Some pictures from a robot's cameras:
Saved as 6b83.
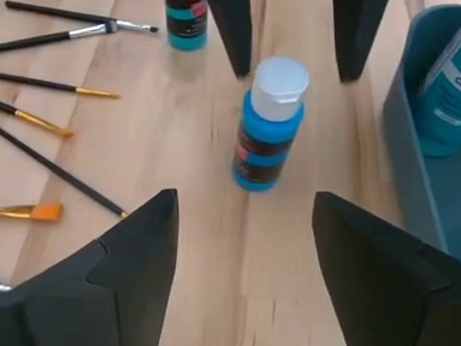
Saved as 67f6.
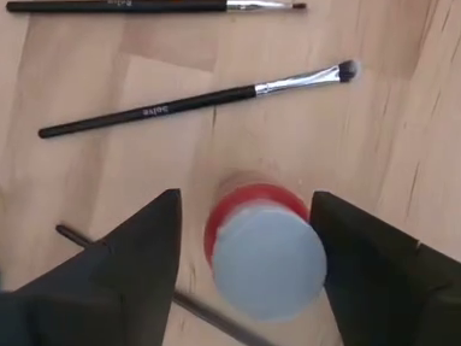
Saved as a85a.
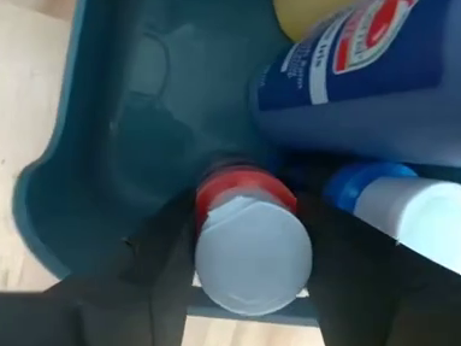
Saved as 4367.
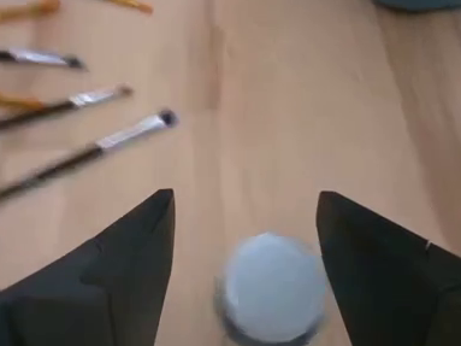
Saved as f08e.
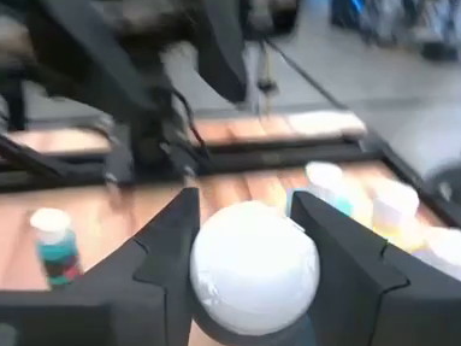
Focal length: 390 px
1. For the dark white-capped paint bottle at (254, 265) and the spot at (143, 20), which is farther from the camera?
The spot at (143, 20)
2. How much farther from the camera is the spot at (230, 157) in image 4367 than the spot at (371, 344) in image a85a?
6.4in
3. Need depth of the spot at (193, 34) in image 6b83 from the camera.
Approximately 12.3in
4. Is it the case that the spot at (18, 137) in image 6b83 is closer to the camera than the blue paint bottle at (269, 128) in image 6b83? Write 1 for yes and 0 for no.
0
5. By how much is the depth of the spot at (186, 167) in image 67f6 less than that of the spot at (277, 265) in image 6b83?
2.4in
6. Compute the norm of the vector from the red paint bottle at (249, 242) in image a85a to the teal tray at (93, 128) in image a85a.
Approximately 4.0in
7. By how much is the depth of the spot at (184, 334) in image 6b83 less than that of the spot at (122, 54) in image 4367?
1.7in
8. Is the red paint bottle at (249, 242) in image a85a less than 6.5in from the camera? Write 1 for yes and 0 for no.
1
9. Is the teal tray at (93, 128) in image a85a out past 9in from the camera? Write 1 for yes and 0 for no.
0
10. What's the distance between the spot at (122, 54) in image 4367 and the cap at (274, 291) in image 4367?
Approximately 7.3in
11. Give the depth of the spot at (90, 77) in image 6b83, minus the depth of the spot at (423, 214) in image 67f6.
4.5in
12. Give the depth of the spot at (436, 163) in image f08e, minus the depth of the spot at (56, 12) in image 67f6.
83.9in
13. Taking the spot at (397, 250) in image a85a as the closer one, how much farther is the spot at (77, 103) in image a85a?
Approximately 2.4in
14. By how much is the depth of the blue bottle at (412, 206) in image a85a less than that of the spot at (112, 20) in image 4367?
7.4in
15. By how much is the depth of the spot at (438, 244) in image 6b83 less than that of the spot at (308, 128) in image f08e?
19.8in
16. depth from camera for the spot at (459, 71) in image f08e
Approximately 147.8in
